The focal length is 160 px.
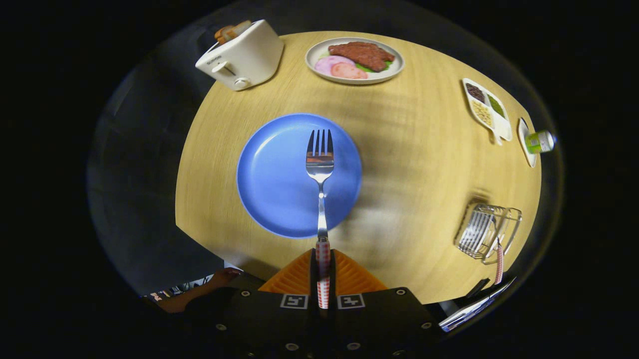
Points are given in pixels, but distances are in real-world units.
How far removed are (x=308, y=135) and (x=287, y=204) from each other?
0.133 m

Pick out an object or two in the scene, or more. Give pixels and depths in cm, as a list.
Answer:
- worktop (414, 164): 22.8 cm

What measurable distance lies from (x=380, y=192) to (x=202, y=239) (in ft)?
1.438

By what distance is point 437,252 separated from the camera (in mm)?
213

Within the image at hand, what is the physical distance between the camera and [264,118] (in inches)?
11.25

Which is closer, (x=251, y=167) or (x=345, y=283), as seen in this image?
(x=345, y=283)

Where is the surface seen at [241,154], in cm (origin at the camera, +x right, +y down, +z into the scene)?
(-14.2, -6.2, 25.3)

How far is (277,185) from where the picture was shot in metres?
0.267

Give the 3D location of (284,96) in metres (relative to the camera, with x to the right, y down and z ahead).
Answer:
(-0.079, -0.207, 0.279)

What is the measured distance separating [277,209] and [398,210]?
0.642 feet

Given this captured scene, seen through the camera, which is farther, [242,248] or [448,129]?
[242,248]

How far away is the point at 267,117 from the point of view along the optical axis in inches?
11.19

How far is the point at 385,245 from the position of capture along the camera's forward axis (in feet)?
0.771

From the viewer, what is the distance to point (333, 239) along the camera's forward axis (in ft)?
0.830

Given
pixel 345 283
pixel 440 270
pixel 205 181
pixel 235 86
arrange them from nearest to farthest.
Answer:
pixel 345 283
pixel 440 270
pixel 235 86
pixel 205 181

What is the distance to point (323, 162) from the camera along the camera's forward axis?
161mm

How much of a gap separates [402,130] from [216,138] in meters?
0.390

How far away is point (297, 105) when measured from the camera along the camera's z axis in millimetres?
272
